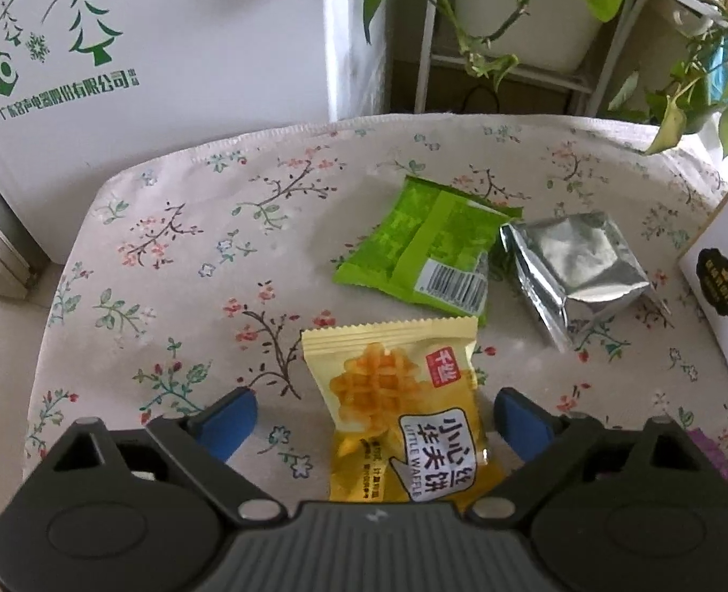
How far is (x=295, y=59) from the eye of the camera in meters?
0.222

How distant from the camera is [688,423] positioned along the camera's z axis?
0.141 meters

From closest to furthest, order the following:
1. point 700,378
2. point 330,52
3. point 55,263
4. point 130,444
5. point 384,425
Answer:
point 130,444 < point 384,425 < point 700,378 < point 330,52 < point 55,263

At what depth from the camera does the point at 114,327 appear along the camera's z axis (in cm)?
17.6

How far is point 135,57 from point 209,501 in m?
0.299

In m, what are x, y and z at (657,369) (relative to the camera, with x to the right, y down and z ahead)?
(0.147, 0.037, 0.158)

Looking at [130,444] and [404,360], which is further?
[404,360]

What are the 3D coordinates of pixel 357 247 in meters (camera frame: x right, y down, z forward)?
(-0.003, -0.025, 0.203)

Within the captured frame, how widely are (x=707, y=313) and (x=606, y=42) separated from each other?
41.0cm

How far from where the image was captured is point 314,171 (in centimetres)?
24.2

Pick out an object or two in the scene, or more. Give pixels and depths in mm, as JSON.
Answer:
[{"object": "silver pouch", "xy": [575, 271], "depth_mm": 161}, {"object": "flowered tablecloth", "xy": [168, 239], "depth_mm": 211}, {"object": "yellow waffle packet", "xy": [399, 410], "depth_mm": 134}, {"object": "green packet", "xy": [423, 244], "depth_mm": 185}, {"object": "white appliance", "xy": [141, 46], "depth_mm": 210}]

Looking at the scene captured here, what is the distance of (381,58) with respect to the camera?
42.0cm

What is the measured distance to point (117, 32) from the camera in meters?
0.198

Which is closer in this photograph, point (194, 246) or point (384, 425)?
point (384, 425)

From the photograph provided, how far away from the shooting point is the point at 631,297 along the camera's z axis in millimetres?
154

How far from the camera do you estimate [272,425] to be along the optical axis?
5.90 inches

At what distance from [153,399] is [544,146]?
300mm

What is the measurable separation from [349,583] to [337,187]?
0.215 meters
